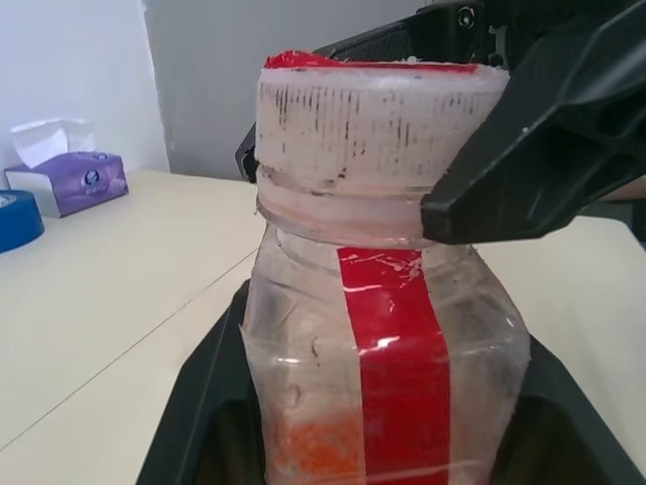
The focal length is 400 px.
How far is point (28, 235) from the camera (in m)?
0.463
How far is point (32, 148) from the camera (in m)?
0.540
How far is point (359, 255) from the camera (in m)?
0.061
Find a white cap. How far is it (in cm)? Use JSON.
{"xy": [355, 141], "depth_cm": 5.5}
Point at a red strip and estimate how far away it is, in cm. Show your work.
Position in the image: (411, 401)
Edges: (360, 370), (447, 359)
Size in the image = √((447 − 360)² + (370 − 359)²) = 88 px
True size ≈ 1.2 cm
Depth = focal length × true size ÷ size in the image = 400 × 1.2 ÷ 88 = 5.5 cm
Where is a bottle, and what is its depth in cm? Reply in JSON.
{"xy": [387, 341], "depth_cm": 5.6}
